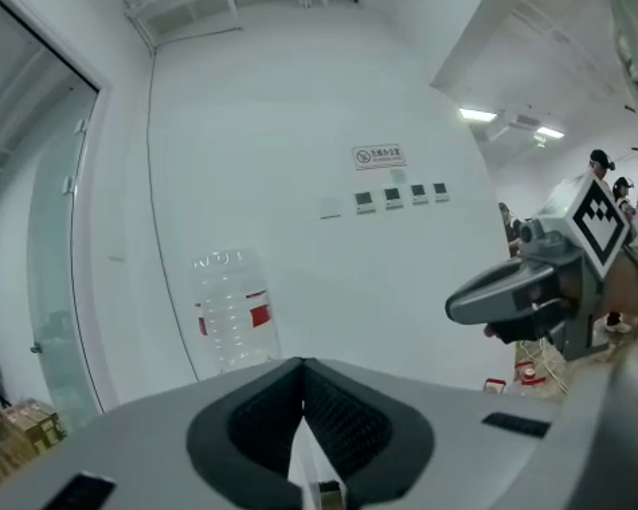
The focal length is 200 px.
> Give me the range from the camera to the surface at (316, 175).
860 millimeters
> I'm wondering how far the bottle at (231, 309) is from the surface at (316, 175).
649 millimeters
> Depth check: which is nearer the camera, the bottle at (231, 309) or the surface at (250, 219)?
the bottle at (231, 309)
> Estimate the distance that separates the surface at (429, 98) and the surface at (400, 244).
942 millimeters
> Please estimate how far the surface at (400, 371) lies from the surface at (147, 94).
2118 millimeters
